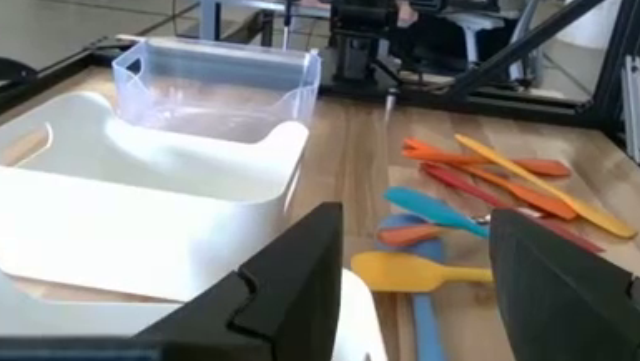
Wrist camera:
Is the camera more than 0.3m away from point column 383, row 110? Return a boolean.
true
